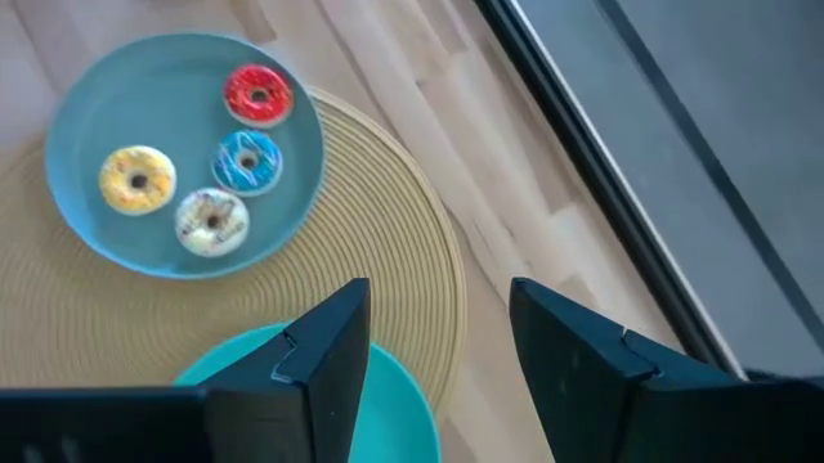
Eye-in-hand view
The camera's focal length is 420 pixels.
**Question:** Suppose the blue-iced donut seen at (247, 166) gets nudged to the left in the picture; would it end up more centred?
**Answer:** no

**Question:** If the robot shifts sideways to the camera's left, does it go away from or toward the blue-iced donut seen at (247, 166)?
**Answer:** toward

